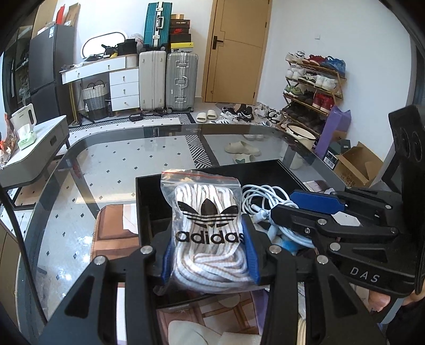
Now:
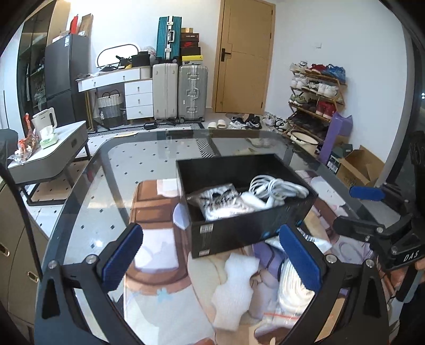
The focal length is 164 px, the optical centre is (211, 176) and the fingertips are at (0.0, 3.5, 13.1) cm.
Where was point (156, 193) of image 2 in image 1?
[121, 228]
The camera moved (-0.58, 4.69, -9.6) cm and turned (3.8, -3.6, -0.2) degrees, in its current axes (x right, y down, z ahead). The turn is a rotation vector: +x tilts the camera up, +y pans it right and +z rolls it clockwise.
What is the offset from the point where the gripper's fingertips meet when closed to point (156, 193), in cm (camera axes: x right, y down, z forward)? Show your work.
Match in image 1: (121, 228)
Lens distortion: too large to triangulate
Estimated depth ≈ 27.6 cm
Right of the camera ≈ -9.8 cm
Down from the camera ≈ 3.1 cm
From the fingertips = (right, down, depth) − fingertips = (-9.8, 3.1, 27.6) − (0.0, 3.5, 13.1) = (-9.8, -0.4, 14.5) cm
Would closing now pinch that exact spot? no
